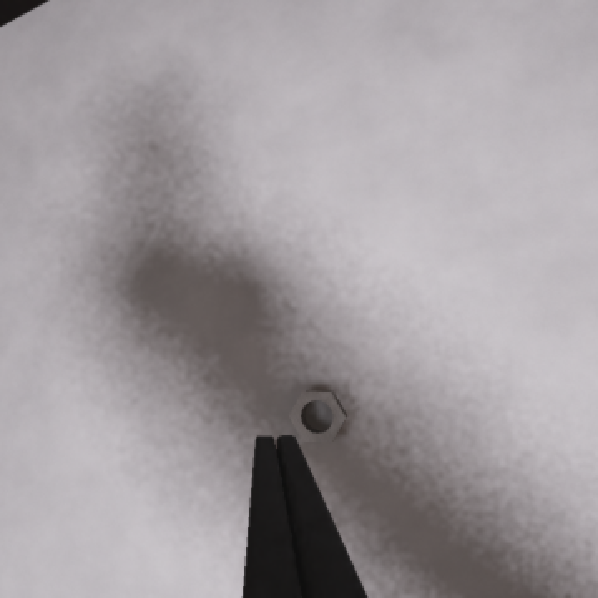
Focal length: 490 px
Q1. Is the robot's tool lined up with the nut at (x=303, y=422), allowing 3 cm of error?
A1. No

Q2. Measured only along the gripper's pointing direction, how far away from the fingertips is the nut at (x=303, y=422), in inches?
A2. 6.1 in

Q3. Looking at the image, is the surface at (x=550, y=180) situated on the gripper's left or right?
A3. Right

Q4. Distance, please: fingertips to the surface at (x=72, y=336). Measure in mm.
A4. 280 mm

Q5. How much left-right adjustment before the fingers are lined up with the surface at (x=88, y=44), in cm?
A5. Left by 14.8 cm

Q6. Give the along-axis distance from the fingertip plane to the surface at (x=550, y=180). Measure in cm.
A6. 17.5 cm

